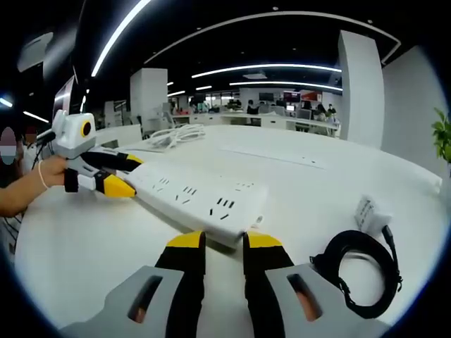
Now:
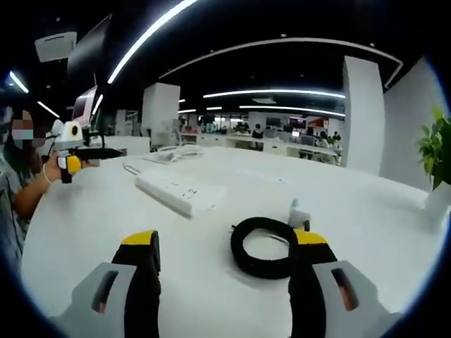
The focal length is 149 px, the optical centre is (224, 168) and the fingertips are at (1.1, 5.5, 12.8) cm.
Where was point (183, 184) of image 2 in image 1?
[203, 189]
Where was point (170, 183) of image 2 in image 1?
[181, 189]
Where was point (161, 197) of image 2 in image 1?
[174, 218]
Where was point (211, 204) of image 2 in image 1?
[256, 217]
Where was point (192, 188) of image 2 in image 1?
[222, 196]
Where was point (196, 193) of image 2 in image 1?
[234, 206]
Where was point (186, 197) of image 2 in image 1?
[217, 216]
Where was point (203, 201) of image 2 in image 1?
[244, 216]
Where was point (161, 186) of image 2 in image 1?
[169, 198]
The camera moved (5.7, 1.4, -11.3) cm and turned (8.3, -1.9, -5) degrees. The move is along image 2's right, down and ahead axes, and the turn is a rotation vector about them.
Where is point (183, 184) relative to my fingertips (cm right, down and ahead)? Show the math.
In image 1: (203, 189)
Lens distortion: small
Without the rotation = (203, 189) rotated by (-8.3, 1.9, 5) degrees = (205, 210)
Disparity in y = 210 − 184 = 26 px
Pixels from centre = 210 − 168 = 42 px
Depth = (focal length × move down − pixels from centre × move ahead) / disparity = (149 × 1.4 − 42 × (-11.3)) / 26 = (208.6 − (-474.6)) / 26 = 683.2 / 26 = 26.3 cm
Right of the camera ≈ -7.5 cm
Down from the camera ≈ 2.9 cm
Offset = (right, down, depth) − fingertips = (-7.5, 2.9, 26.3) − (1.1, 5.5, 12.8) = (-8.6, -2.6, 13.5) cm
Between the fingers? no
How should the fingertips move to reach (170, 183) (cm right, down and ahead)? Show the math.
In image 1: (181, 189)
Lens distortion: small
Without the rotation = (181, 189) rotated by (-8.3, 1.9, 5) degrees = (182, 208)
Disparity in y = 208 − 183 = 25 px
Pixels from centre = 208 − 168 = 40 px
Depth = (focal length × move down − pixels from centre × move ahead) / disparity = (149 × 1.4 − 40 × (-11.3)) / 25 = (208.6 − (-452)) / 25 = 660.6 / 25 = 26.4 cm
Right of the camera ≈ -10.1 cm
Down from the camera ≈ 2.8 cm
Offset = (right, down, depth) − fingertips = (-10.1, 2.8, 26.4) − (1.1, 5.5, 12.8) = (-11.2, -2.7, 13.6) cm
Between the fingers? no
